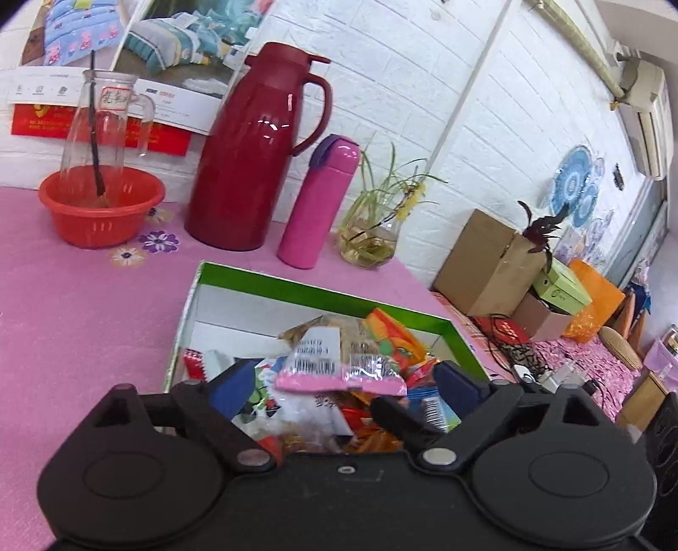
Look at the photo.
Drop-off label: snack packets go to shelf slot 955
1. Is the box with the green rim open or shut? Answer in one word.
Open
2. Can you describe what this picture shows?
A black gripper reaches over a box of packaged snacks on a pink-covered table, with flasks, a glass jug and a plant in a glass vase lined up by a white brick wall.
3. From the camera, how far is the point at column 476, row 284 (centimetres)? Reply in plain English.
75.5 cm or so.
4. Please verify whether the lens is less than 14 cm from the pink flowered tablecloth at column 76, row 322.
No
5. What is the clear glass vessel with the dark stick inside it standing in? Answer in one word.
Basin
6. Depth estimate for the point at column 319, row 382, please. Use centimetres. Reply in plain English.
Close to 17.9 cm.
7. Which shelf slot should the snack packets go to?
The snack packets should go to shelf slot 955.
